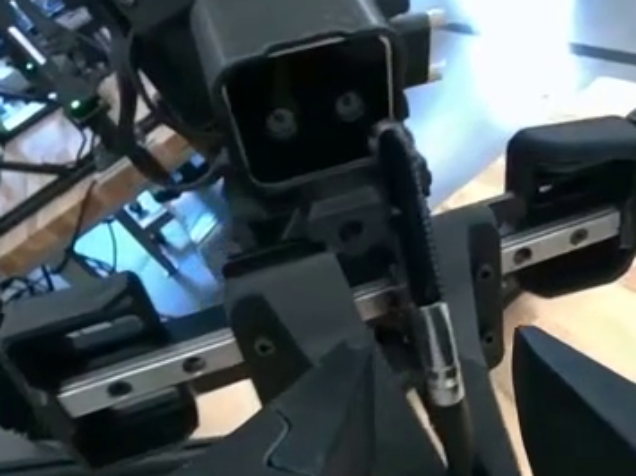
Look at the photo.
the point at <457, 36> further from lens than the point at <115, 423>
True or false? True
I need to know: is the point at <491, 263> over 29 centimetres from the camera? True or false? False
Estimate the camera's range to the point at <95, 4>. It's about 19.7 centimetres away.
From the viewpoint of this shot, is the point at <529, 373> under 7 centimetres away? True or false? False
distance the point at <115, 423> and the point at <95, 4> They're about 13.1 centimetres apart.
